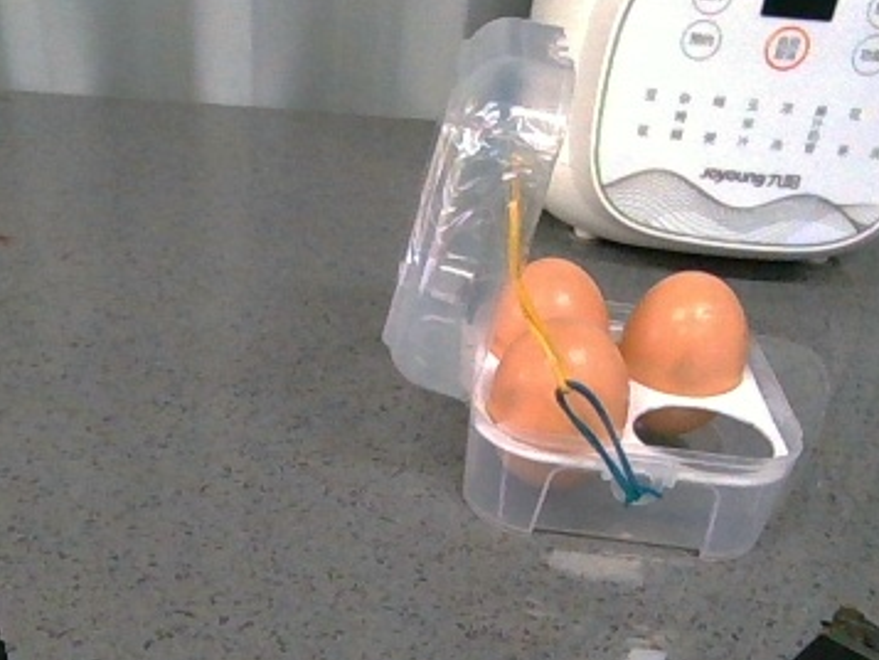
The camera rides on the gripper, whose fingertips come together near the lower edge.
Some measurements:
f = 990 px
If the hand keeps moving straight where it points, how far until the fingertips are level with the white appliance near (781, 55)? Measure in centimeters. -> The white appliance near (781, 55): 39.4 cm.
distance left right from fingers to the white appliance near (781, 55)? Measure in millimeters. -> It's 206 mm to the right.
